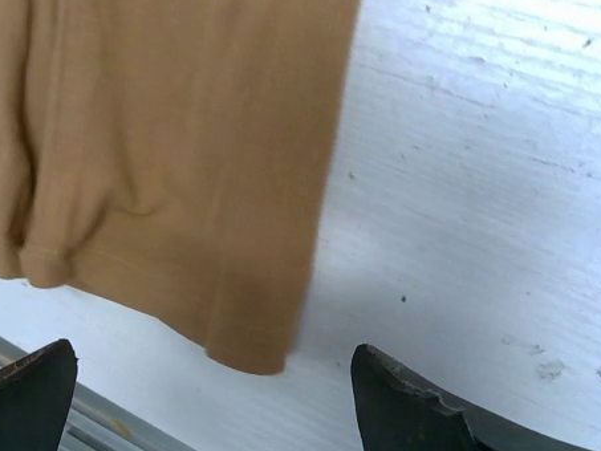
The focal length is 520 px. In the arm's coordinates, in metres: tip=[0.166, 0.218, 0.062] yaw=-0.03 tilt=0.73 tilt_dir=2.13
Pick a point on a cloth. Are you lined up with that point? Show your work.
Cloth: pixel (122, 131)
Going straight down, the gripper lands at: (257, 323)
Gap right in the image ≈ -0.055 m
Gap up in the image ≈ 0.061 m
Image right, in the arm's axes = (cos(yaw), sin(yaw)) = (cos(-0.03), sin(-0.03)) = (1.000, -0.030)
Image up, in the arm's axes = (-sin(yaw), cos(yaw)) = (0.030, 1.000)
Move = gap right × image right + gap up × image up = -0.055 × (1.000, -0.030) + 0.061 × (0.030, 1.000) = (-0.053, 0.063) m
New position = tip + move = (0.166, 0.218) + (-0.053, 0.063) = (0.113, 0.281) m
Length of the move = √((-0.053)² + 0.063²) = 0.082 m
Lined up (within 0.02 m)? 0.082 ≥ 0.02, so no
